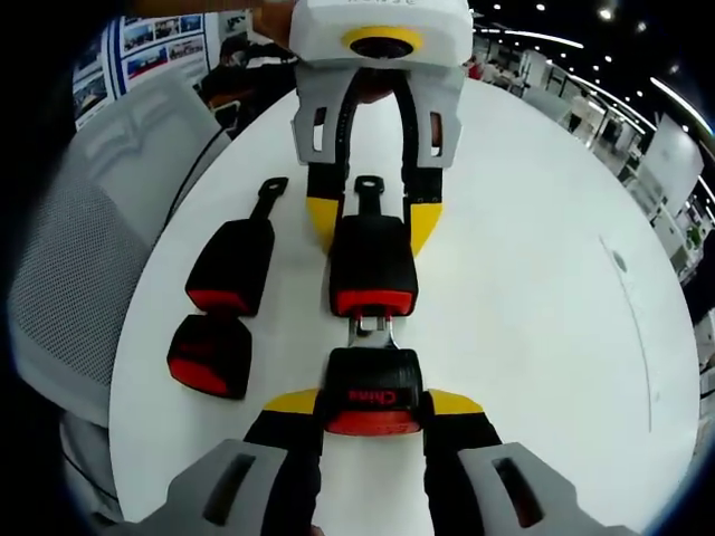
- Tell me the distance between the camera and the spot at pixel (509, 161). Measure in cm.
- approximately 30.4cm
- I want to know how far the spot at pixel (279, 280) is from the spot at pixel (334, 204). Measure in cm.
- approximately 7.0cm
- Please report the distance between the lens and the spot at pixel (380, 123). Measure in cm.
- approximately 33.9cm
- From where this photo was taken, how far away is the spot at pixel (334, 204)? Measure in cm.
- approximately 14.5cm
- Give me the depth of the spot at pixel (382, 327). Measure in cm.
- approximately 14.1cm
